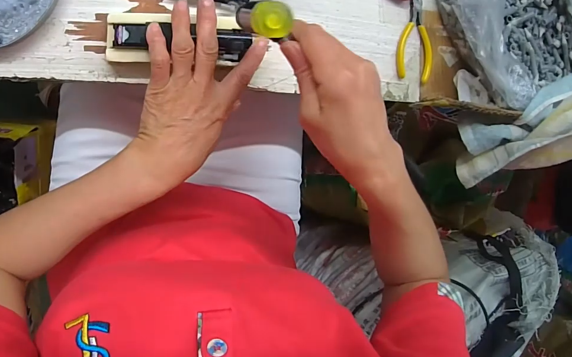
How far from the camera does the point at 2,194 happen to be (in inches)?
21.83

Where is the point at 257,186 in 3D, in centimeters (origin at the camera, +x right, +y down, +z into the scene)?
(-3.6, 1.1, 47.4)

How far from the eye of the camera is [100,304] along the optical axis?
21.4cm

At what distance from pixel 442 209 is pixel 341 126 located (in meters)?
0.594

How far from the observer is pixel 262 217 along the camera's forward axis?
1.465 ft

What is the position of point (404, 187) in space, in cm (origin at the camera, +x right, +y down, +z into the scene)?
(9.4, 1.1, 27.9)

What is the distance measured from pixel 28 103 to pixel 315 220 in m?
0.914

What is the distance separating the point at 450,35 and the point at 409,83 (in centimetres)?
9.1

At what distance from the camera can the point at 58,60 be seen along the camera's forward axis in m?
0.273

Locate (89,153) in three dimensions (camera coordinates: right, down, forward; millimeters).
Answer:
(-225, -25, 377)

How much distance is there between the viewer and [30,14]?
251mm

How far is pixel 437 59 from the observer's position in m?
0.405

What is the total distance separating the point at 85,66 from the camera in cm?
28.2

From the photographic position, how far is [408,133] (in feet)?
2.203

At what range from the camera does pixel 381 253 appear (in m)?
0.333

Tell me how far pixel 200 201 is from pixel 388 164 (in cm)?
23.1
